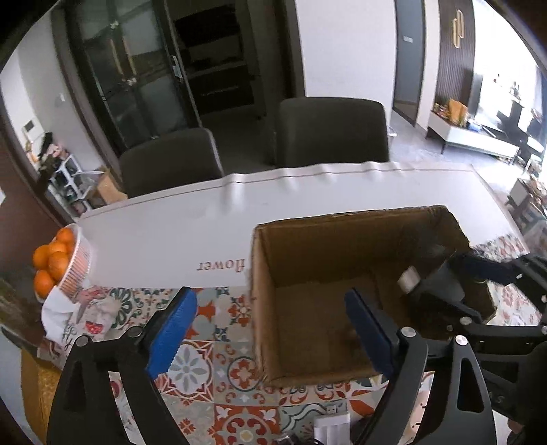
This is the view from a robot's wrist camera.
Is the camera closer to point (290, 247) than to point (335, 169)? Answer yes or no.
yes

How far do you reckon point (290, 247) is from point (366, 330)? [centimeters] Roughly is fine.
15

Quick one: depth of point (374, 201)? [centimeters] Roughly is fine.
41

